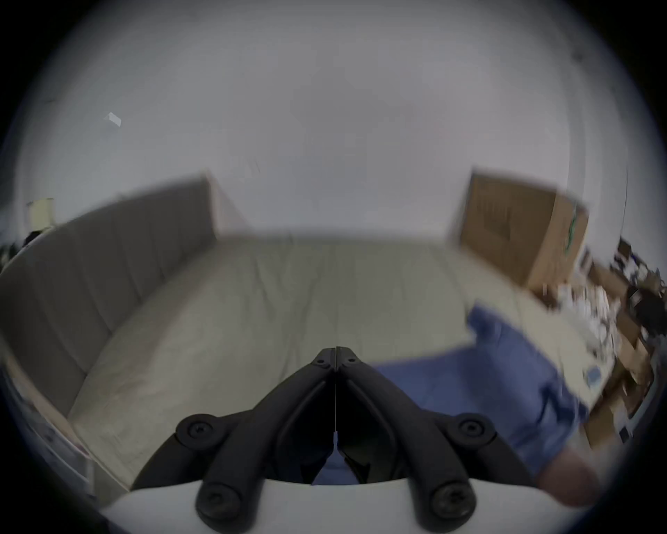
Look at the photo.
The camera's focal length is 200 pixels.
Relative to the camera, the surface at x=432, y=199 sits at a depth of 1.018 meters.
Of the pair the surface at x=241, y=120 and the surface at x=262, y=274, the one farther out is the surface at x=241, y=120.
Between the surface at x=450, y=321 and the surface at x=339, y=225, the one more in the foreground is the surface at x=450, y=321.
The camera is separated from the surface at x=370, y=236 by 1.049 meters.
